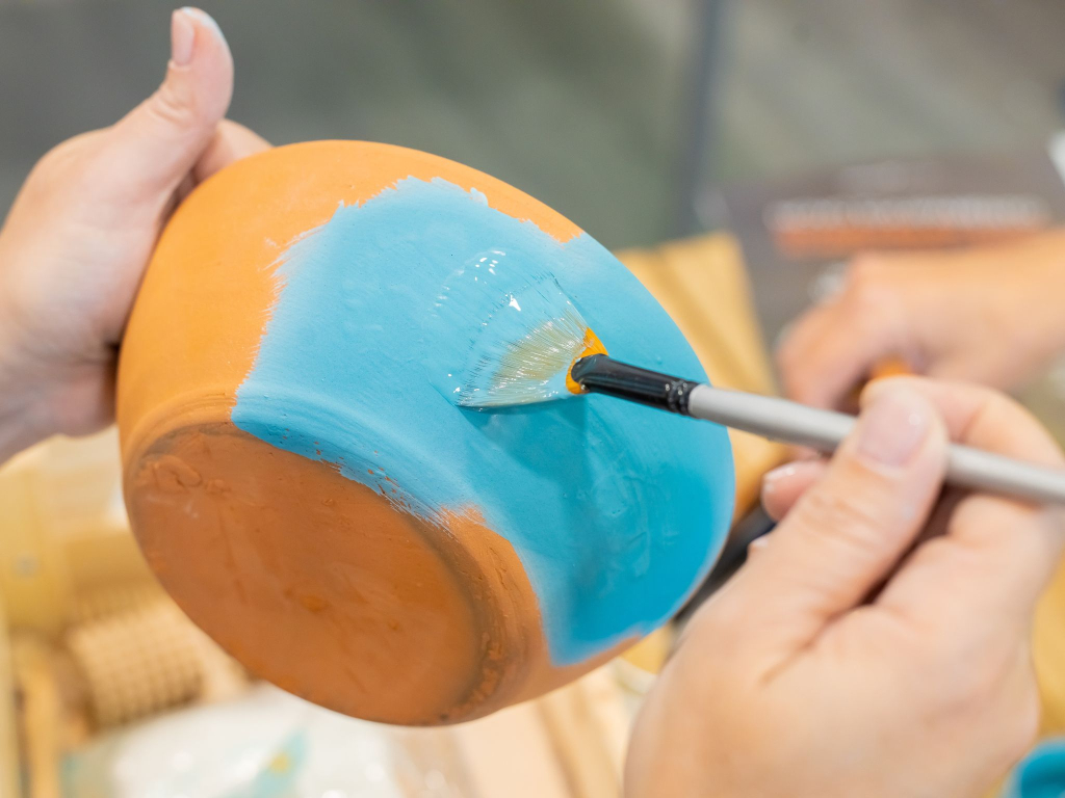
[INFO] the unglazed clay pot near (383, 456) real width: 0.145 metres.
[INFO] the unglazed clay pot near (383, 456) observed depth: 0.317 metres.
